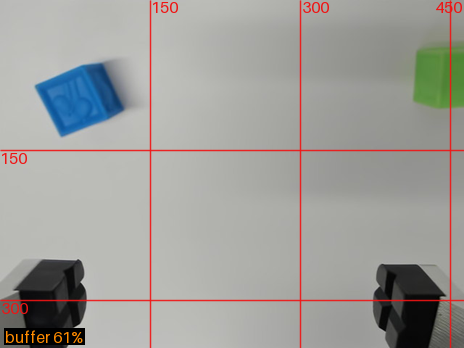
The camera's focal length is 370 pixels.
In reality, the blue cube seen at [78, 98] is 71 millimetres wide.
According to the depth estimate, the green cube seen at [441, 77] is 344 millimetres from the camera.
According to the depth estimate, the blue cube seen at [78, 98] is 359 millimetres from the camera.
